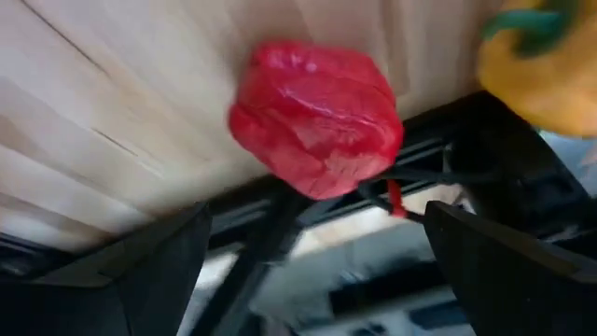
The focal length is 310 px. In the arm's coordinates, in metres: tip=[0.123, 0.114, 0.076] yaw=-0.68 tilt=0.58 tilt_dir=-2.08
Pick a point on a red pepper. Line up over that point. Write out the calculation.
Red pepper: pixel (315, 122)
Spot straight below the gripper: (309, 127)
Error right in the image ≈ 0.003 m
Error up in the image ≈ 0.001 m
Image right, in the arm's axes = (cos(yaw), sin(yaw)) = (cos(-0.68), sin(-0.68)) = (0.778, -0.629)
Image up, in the arm's axes = (-sin(yaw), cos(yaw)) = (0.629, 0.778)
Move = error right × image right + error up × image up = 0.003 × (0.778, -0.629) + 0.001 × (0.629, 0.778) = (0.003, -0.001) m
Target = tip + move = (0.123, 0.114) + (0.003, -0.001) = (0.126, 0.113) m
Length of the move = √(0.003² + (-0.001)²) = 0.003 m
Already lined up (within 0.02 m)? 0.003 < 0.02, so yes
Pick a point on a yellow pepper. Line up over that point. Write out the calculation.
Yellow pepper: pixel (537, 55)
Spot straight below the gripper: (309, 127)
Error right in the image ≈ 0.110 m
Error up in the image ≈ 0.017 m
Image right, in the arm's axes = (cos(yaw), sin(yaw)) = (cos(-0.68), sin(-0.68)) = (0.778, -0.629)
Image up, in the arm's axes = (-sin(yaw), cos(yaw)) = (0.629, 0.778)
Move = error right × image right + error up × image up = 0.110 × (0.778, -0.629) + 0.017 × (0.629, 0.778) = (0.096, -0.056) m
Target = tip + move = (0.123, 0.114) + (0.096, -0.056) = (0.219, 0.058) m
Length of the move = √(0.096² + (-0.056)²) = 0.111 m
Already lined up (within 0.02 m)? 0.111 ≥ 0.02, so no
